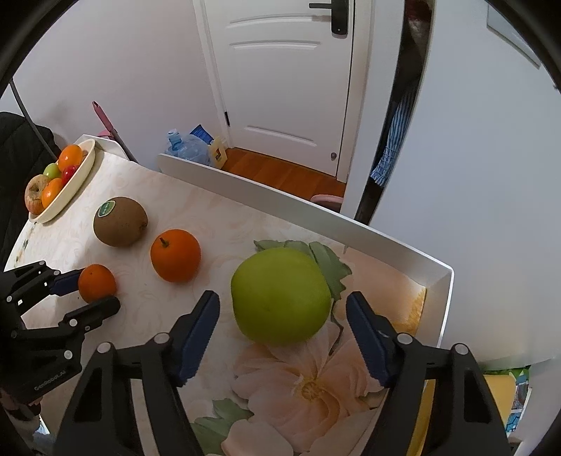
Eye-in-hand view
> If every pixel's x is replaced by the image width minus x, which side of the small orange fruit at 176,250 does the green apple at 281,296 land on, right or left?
left
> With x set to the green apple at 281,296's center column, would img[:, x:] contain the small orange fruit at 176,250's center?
no
